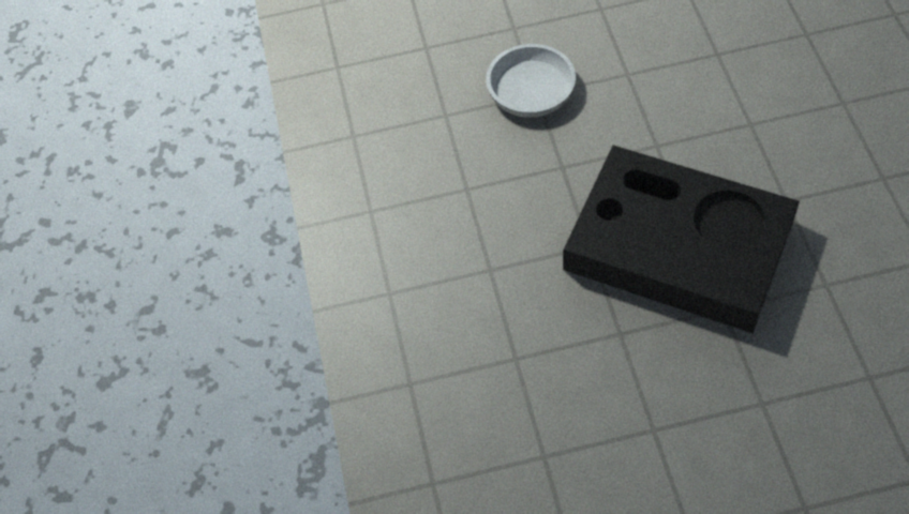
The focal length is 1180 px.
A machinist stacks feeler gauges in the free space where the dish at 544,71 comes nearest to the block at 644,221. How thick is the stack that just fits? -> About 4.8 cm.
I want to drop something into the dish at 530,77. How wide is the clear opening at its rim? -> About 4.9 cm.
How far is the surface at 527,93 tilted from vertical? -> About 90°.
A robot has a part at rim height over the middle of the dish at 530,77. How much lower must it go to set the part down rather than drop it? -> About 0.9 cm.
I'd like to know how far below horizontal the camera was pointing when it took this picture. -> About 57°.
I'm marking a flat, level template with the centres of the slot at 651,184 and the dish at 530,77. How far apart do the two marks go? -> About 11.0 cm.
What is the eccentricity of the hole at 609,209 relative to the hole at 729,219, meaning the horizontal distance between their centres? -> About 6.4 cm.
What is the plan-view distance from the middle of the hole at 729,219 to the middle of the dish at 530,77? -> About 15.4 cm.
